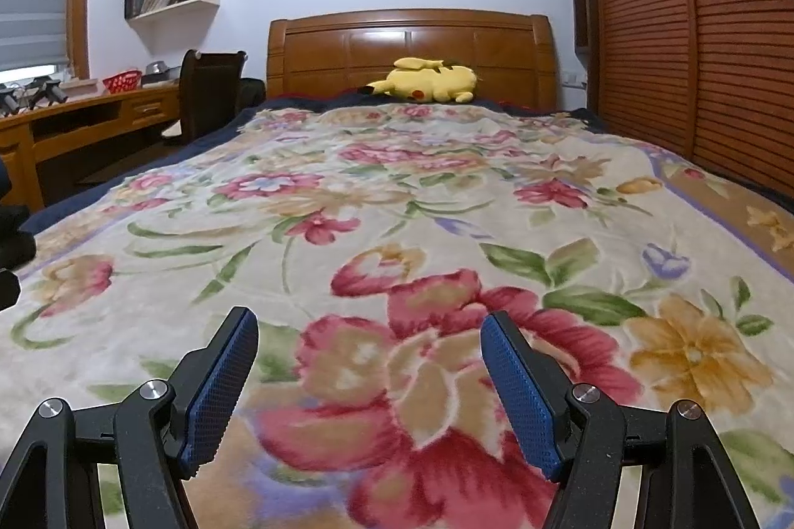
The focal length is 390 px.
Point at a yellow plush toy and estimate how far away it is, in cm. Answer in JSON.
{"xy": [422, 81], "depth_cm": 160.2}
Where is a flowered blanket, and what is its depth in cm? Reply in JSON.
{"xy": [370, 480], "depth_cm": 16.9}
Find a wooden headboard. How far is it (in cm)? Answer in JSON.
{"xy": [324, 56], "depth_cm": 185.3}
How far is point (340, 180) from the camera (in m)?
0.75
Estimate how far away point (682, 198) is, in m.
0.48
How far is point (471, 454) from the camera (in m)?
0.18
